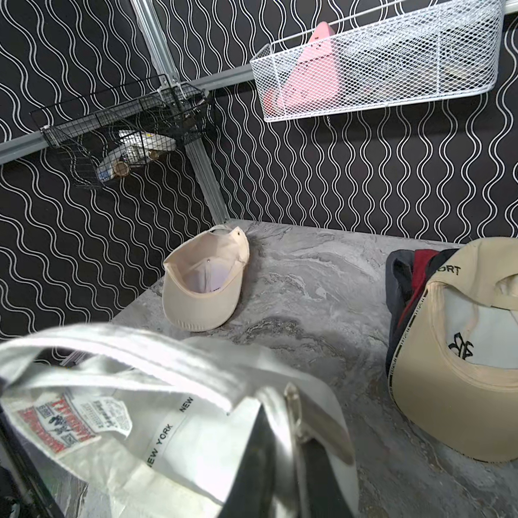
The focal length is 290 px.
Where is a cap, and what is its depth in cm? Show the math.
Position in the image: (206, 265)
Endpoints: (165, 276), (242, 279)
Apparent size = √((242 - 165)² + (279 - 276)²) = 77 px
True size ≈ 18.2 cm
Distance from the camera = focal length × true size / apparent size = 290 × 18.2 / 77 = 68.5 cm
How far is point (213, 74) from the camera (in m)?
0.743
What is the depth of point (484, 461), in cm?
33.2
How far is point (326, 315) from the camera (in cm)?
56.8
